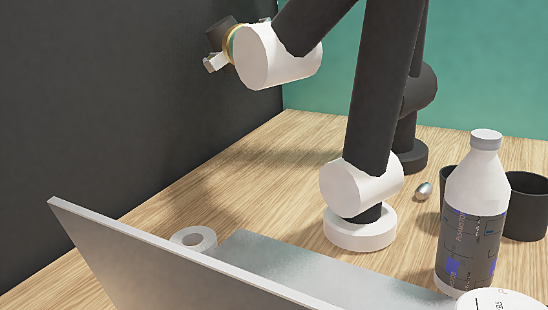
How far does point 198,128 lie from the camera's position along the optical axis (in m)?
0.893

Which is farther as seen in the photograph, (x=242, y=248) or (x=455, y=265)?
(x=242, y=248)

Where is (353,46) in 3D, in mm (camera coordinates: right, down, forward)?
(195, -268, 1017)

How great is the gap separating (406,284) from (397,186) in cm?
13.8

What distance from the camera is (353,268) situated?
0.543 meters

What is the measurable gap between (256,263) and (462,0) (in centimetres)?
69.8

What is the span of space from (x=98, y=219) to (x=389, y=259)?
39.6 cm

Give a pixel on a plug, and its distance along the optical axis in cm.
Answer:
[423,191], 69.2 cm

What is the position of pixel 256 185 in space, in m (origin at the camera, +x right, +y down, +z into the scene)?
(-0.033, 0.058, 0.785)

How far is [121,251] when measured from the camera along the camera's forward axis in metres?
0.343

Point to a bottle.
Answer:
(472, 217)

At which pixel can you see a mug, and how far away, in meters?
(526, 207), 0.567 meters

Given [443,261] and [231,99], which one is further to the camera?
[231,99]

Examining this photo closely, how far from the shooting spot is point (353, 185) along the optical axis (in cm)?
54.4

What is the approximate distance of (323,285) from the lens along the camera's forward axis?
1.696 feet

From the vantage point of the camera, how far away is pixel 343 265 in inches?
21.59

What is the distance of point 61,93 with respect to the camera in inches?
23.81

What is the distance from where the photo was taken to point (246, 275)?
262 millimetres

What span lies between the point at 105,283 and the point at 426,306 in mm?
355

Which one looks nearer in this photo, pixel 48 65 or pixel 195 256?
pixel 195 256
